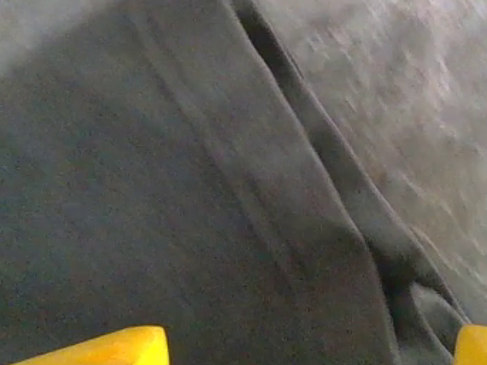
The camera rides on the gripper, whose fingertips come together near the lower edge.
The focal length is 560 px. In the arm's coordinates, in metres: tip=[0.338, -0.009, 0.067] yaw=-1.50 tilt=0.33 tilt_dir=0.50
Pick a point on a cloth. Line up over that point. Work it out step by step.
Cloth: at (151, 175)
Where the gripper would land: (338, 253)
Gap right in the picture ≈ -0.053 m
Gap up in the picture ≈ 0.017 m
Picture right, in the arm's axes = (cos(yaw), sin(yaw)) = (cos(-1.50), sin(-1.50)) = (0.071, -0.997)
Picture up, in the arm's axes = (-sin(yaw), cos(yaw)) = (0.997, 0.071)
Move = gap right × picture right + gap up × picture up = -0.053 × (0.071, -0.997) + 0.017 × (0.997, 0.071) = (0.013, 0.054) m
Goal = tip + move = (0.338, -0.009) + (0.013, 0.054) = (0.351, 0.045) m
Distance to move = √(0.013² + 0.054²) = 0.056 m
Lined up already (within 0.02 m)? 0.056 ≥ 0.02, so no
